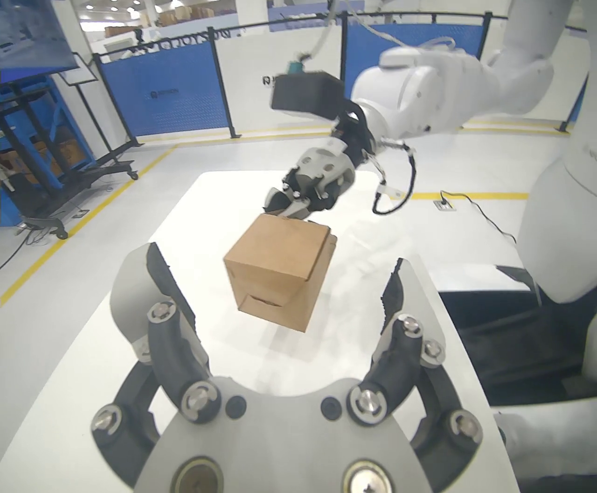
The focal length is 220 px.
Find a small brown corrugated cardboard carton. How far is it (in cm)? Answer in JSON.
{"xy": [276, 266], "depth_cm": 19.3}
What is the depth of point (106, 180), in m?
2.38
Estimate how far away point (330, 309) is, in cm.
36.5
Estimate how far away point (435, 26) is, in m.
2.03
